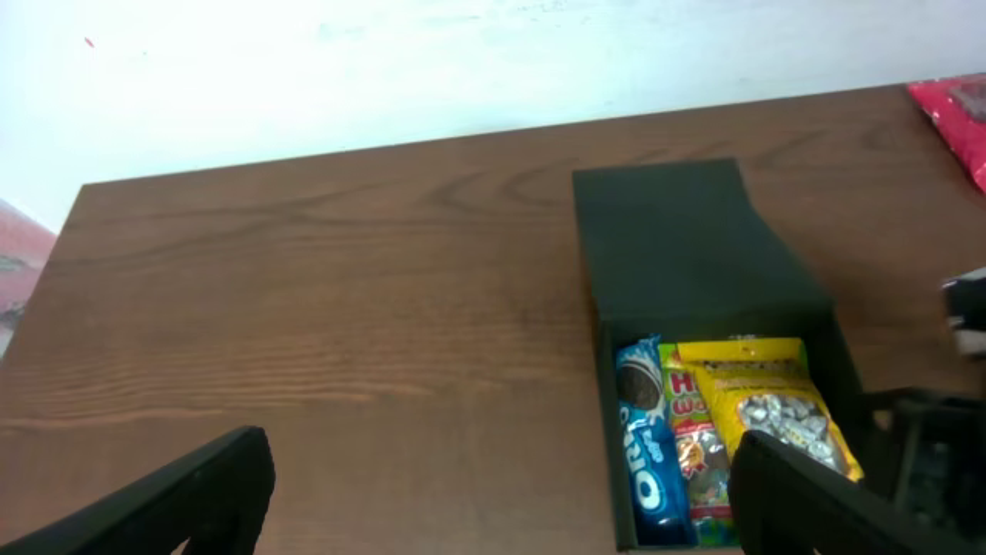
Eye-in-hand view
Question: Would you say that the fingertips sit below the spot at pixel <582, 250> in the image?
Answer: Yes.

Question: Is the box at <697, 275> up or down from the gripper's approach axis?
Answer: You'd move down.

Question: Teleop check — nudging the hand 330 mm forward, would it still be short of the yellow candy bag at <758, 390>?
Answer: no

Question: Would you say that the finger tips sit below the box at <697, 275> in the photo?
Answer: Yes.

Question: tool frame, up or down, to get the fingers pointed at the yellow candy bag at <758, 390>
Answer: You'd move down.

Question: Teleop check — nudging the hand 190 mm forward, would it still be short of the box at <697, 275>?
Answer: yes

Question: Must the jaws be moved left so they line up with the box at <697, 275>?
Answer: no

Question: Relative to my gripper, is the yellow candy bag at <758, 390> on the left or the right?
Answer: I'm going with right.

